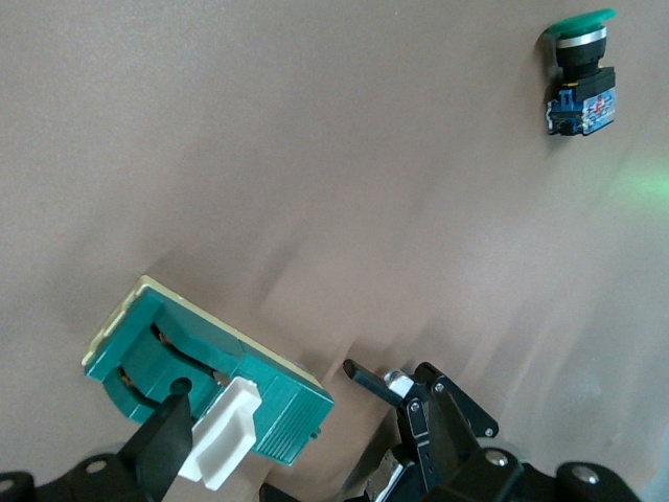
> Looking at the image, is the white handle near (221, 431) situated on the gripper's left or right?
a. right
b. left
b
